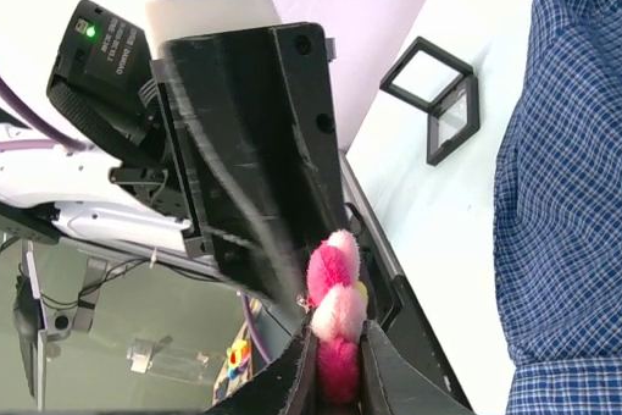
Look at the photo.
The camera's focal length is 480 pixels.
Query: Where in the image can you see a blue checked garment?
Result: (621, 197)
